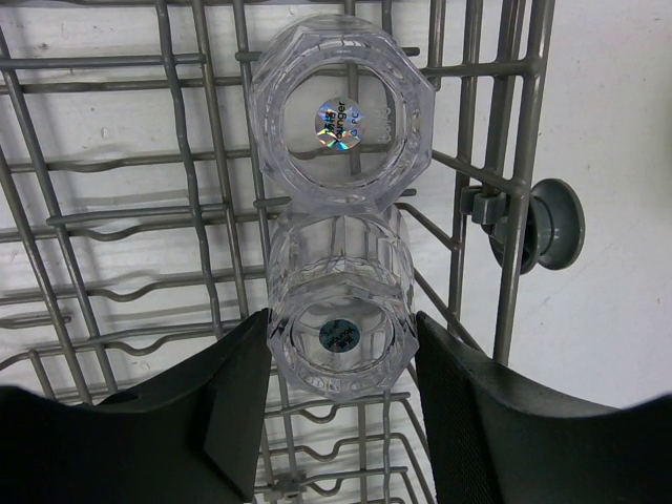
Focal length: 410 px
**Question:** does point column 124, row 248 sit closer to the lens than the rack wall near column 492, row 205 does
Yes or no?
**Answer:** no

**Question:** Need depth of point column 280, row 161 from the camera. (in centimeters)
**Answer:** 10.8

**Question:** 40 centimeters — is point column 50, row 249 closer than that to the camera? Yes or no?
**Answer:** yes

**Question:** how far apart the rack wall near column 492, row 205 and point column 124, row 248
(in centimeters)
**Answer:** 15.6

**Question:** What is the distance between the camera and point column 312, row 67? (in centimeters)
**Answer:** 9.9

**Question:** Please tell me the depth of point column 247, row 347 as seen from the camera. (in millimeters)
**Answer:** 109

